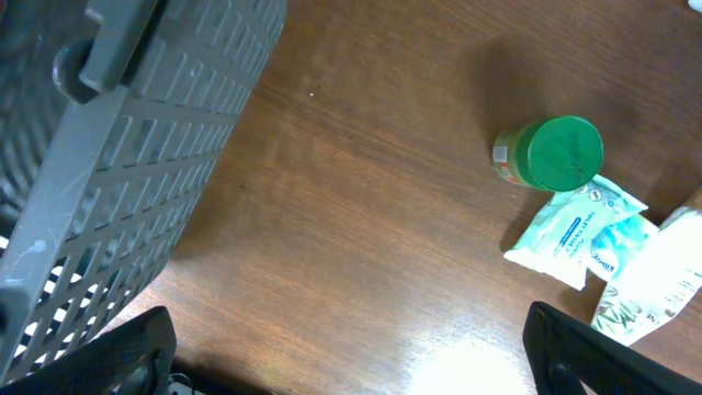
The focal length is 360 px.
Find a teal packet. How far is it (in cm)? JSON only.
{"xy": [581, 210], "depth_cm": 34.8}
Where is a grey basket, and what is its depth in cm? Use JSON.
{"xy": [139, 140], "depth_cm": 17.5}
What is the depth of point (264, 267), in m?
0.403
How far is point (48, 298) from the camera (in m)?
0.171
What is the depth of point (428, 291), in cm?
40.7
